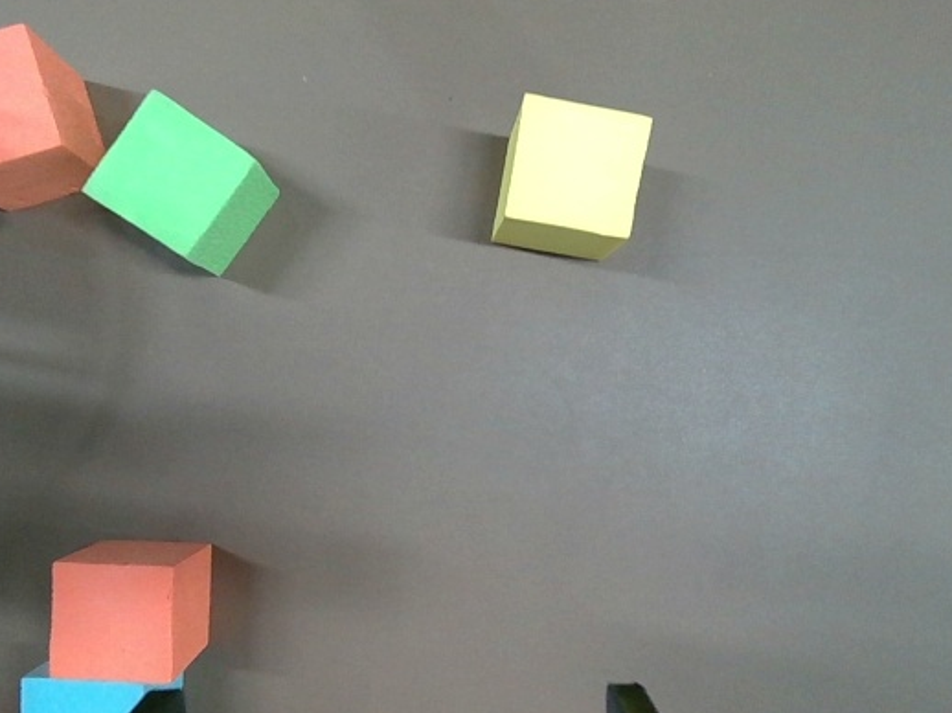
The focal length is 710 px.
Q: Measuring horizontal pixel position from the image's left edge, is the green cube at pixel (181, 182) farther from that edge than the loose orange block at pixel (0, 113)?
[1] yes
[2] no
A: 1
Q: If the loose orange block at pixel (0, 113) were moved farther out on its current side of the gripper, which way would it go in the image, right or left?
[1] right
[2] left
A: 2
